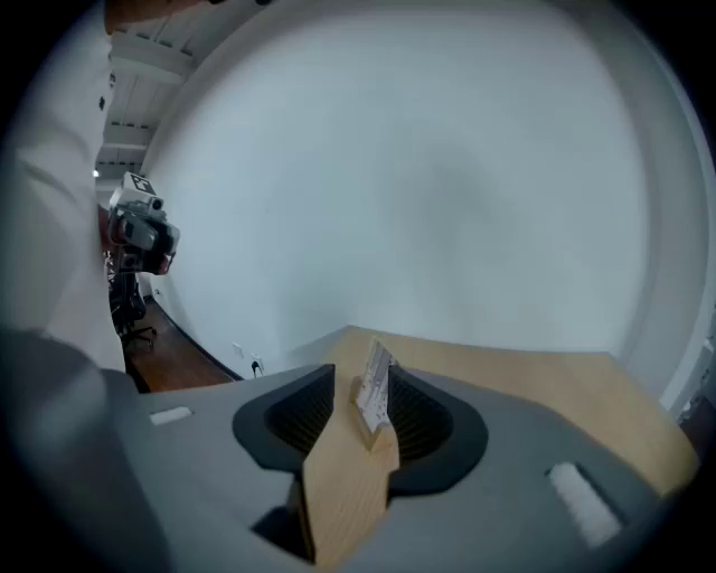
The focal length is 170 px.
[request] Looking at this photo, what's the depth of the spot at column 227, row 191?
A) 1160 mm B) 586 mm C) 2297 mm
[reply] B
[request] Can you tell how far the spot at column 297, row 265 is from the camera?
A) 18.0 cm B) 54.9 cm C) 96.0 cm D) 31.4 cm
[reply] B
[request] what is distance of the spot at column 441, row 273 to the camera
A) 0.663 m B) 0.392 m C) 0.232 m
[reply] B
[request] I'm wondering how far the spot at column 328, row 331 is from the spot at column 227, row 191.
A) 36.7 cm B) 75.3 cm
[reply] B
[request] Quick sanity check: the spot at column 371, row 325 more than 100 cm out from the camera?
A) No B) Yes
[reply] A
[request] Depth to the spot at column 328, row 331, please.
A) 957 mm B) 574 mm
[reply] B
